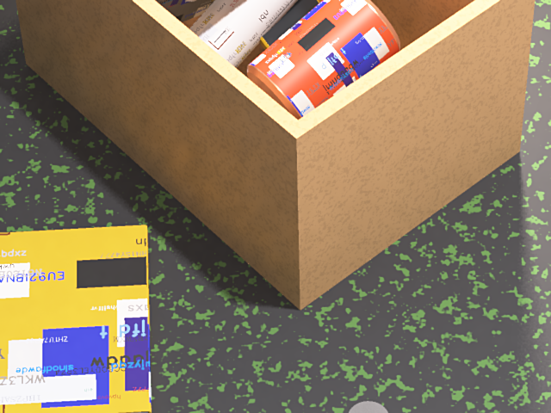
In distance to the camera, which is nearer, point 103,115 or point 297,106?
point 297,106

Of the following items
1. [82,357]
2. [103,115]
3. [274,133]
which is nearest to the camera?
[274,133]

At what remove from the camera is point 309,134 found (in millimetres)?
1673

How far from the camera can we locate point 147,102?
1.848 metres

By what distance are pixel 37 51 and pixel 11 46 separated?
61mm

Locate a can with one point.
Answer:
(324, 54)

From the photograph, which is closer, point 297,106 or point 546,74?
point 297,106

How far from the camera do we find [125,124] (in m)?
1.912

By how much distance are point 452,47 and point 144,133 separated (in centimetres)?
30.0

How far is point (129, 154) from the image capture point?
194.2 centimetres

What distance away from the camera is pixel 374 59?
5.832 ft

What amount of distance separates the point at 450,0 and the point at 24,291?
437 millimetres

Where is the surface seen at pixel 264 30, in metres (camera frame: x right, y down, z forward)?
(-0.009, -0.152, 1.898)

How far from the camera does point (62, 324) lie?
71.60 inches

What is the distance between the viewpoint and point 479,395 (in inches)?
69.94

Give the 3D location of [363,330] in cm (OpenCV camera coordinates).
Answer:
(7.3, 10.3, 182.0)

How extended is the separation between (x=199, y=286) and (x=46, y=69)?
0.897 feet

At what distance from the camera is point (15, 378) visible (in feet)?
5.859
